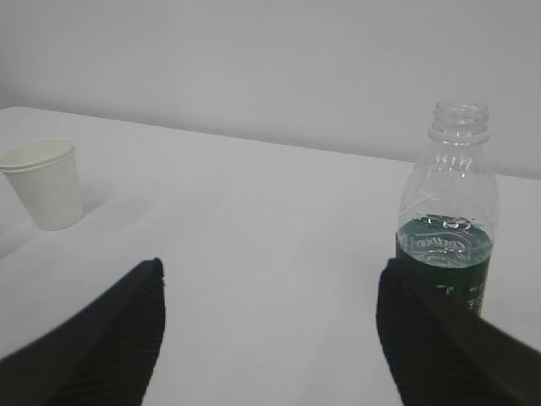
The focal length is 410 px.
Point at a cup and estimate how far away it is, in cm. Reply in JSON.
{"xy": [43, 184], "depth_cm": 42.2}
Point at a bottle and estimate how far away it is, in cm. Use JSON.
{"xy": [449, 227], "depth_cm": 24.7}
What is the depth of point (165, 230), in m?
0.44
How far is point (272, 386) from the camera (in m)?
0.27
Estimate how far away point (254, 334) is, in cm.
31.0
